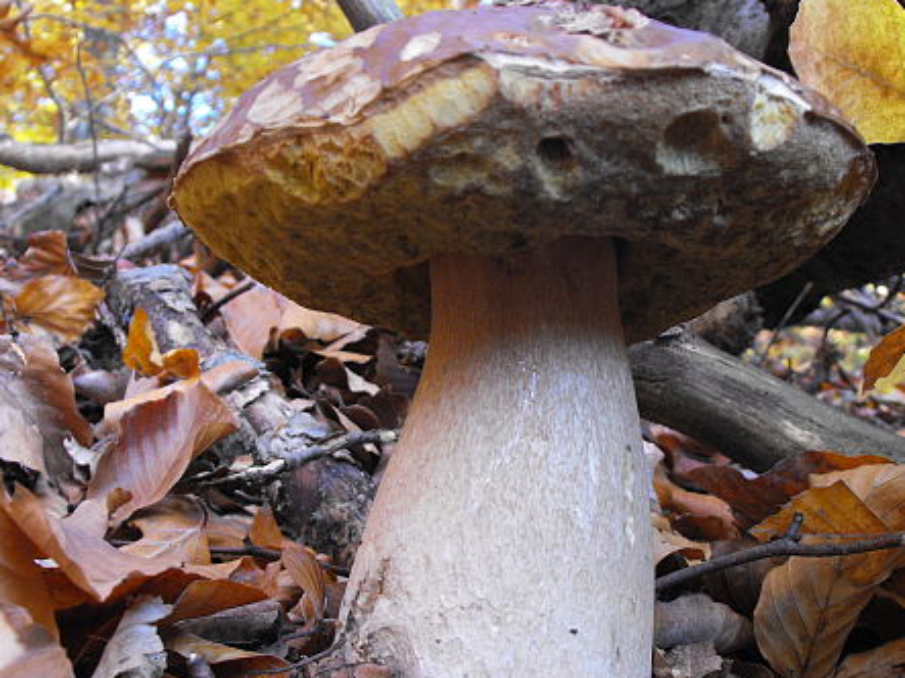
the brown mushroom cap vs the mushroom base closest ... The brown mushroom cap
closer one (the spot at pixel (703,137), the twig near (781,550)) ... The spot at pixel (703,137)
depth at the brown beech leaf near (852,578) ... 12.8 inches
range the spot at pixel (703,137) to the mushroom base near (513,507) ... 3.7 inches
